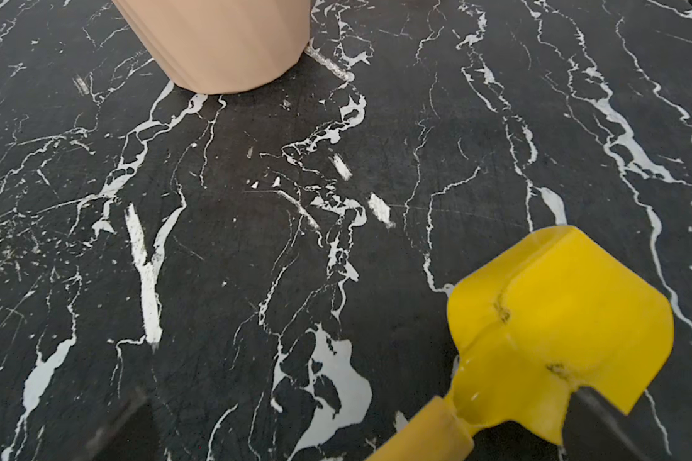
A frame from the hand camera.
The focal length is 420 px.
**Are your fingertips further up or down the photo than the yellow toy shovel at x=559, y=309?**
Down

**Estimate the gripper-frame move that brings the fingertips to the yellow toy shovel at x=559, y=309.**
Right 7.1 centimetres, then down 2.4 centimetres, then forward 5.4 centimetres

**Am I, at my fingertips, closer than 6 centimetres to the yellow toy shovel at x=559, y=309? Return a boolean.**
False

